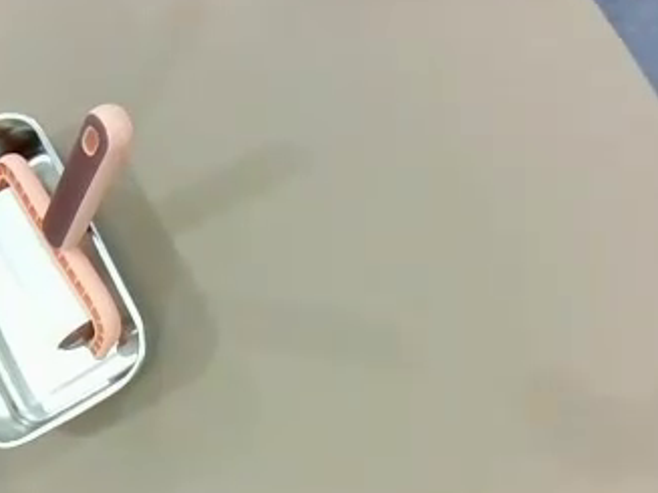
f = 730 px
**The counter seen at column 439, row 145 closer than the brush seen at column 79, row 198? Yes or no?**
No.

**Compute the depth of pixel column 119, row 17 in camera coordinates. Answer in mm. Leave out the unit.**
478

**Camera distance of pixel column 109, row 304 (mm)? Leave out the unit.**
398

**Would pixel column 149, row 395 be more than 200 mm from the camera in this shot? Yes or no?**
Yes.

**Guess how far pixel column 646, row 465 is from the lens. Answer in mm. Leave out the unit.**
422

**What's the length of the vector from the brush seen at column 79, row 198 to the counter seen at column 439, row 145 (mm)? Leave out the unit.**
222

